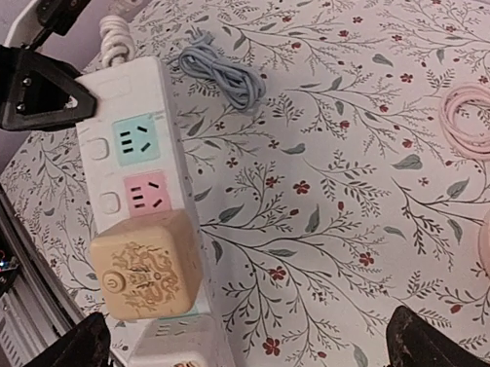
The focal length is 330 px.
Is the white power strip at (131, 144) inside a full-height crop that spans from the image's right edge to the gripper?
no
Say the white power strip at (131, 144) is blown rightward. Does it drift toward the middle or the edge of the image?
the middle
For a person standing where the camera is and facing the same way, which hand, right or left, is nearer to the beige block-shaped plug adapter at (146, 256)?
left
